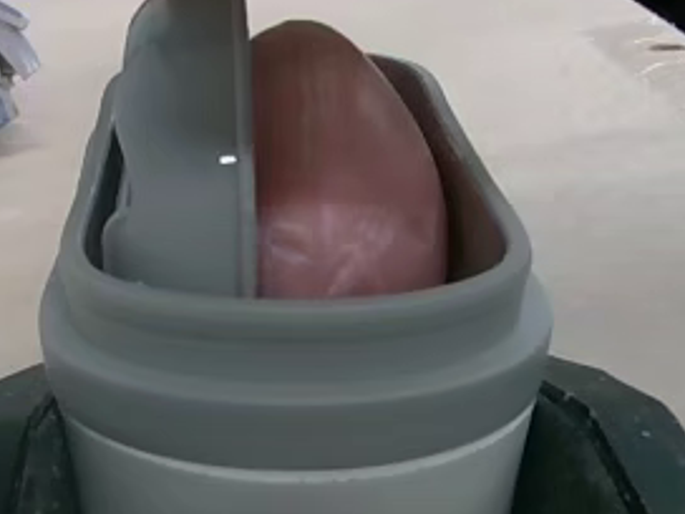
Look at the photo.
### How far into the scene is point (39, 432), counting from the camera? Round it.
3 in

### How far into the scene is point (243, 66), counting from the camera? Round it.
3 in

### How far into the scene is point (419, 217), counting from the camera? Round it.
3 in

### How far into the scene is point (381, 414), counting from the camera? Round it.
3 in

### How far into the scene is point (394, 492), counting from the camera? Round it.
3 in

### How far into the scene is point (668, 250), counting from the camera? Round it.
10 in

